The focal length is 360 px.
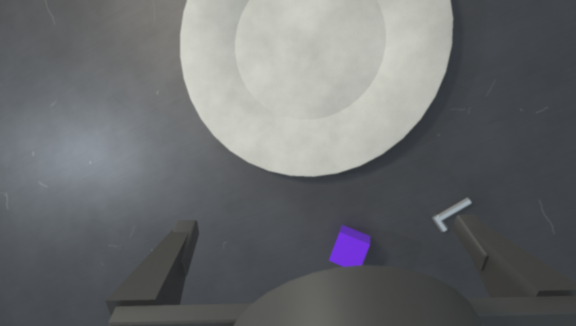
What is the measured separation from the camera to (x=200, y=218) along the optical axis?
380 mm

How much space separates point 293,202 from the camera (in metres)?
0.35

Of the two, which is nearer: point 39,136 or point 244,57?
point 244,57

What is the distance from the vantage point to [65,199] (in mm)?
418

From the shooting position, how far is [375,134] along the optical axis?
1.049 feet

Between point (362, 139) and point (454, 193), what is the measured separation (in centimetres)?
9.5

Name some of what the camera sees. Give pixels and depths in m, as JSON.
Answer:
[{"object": "block", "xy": [350, 247], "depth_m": 0.316}, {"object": "plate", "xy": [313, 76], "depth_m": 0.339}, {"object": "hex key", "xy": [449, 213], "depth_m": 0.316}]

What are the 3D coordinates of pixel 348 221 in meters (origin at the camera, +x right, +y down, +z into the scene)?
(0.058, 0.056, 0.343)

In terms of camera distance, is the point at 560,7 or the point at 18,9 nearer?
the point at 560,7

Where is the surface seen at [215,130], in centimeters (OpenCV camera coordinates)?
(-7.1, -3.3, 35.2)

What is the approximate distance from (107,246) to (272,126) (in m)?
0.24

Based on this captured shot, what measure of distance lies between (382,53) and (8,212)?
47.3 cm

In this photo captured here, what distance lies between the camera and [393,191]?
1.089ft

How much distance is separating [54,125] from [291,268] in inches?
12.55

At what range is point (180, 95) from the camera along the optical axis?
1.235 feet

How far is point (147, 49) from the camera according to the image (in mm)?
382

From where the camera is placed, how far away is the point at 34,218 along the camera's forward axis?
0.43 meters

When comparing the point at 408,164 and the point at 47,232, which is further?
the point at 47,232
